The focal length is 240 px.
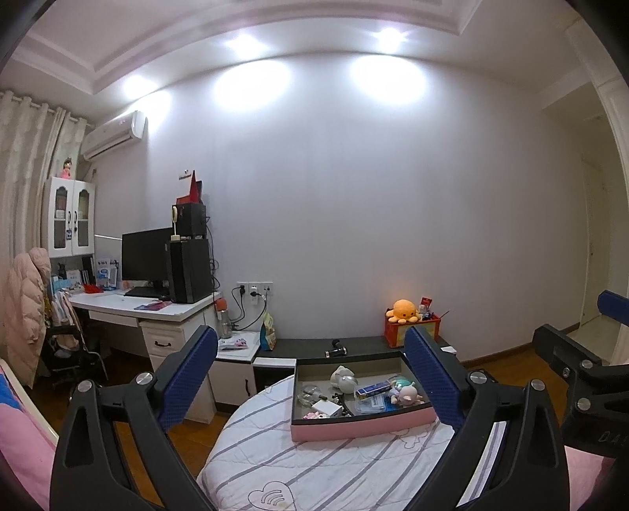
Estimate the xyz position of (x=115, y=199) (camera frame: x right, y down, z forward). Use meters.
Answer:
(-1.748, -0.534, 1.627)

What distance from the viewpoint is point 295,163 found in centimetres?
150.4

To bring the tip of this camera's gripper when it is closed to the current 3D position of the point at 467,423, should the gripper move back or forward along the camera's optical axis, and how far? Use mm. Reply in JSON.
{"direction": "back", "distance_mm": 82}

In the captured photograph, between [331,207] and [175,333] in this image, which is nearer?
[175,333]

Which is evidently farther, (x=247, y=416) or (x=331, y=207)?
(x=331, y=207)

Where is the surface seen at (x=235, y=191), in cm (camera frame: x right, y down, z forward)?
(-49.1, -45.3, 153.8)

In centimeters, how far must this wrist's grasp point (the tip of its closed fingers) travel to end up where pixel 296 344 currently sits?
145.3

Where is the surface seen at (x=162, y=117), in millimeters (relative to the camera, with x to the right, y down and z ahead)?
(-1265, -1223, 1544)

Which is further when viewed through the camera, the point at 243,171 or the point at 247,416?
the point at 243,171

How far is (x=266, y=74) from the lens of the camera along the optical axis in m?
1.47

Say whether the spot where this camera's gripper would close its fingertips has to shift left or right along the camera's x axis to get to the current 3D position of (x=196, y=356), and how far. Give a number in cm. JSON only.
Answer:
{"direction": "left", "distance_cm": 4.9}

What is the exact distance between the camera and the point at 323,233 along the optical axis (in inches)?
59.98

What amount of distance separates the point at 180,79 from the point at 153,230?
1432mm

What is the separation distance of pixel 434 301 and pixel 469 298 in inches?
12.45

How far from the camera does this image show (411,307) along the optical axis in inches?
52.30

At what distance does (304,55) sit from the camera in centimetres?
144.1

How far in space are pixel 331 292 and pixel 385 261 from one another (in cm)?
40.1

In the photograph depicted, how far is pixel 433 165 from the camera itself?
1.45 meters

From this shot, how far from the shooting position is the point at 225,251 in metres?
1.57

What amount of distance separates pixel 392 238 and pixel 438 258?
1.232 feet

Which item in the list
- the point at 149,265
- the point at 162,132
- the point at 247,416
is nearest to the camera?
the point at 247,416

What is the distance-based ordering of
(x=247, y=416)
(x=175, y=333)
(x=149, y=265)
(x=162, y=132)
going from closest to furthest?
1. (x=247, y=416)
2. (x=175, y=333)
3. (x=149, y=265)
4. (x=162, y=132)

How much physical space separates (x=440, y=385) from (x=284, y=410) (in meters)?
0.47

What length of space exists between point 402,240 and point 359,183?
0.47 metres

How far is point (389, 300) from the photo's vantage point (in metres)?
1.53

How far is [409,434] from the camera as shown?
13.09 inches

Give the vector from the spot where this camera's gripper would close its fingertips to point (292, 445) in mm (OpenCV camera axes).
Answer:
(-29, 298, 206)
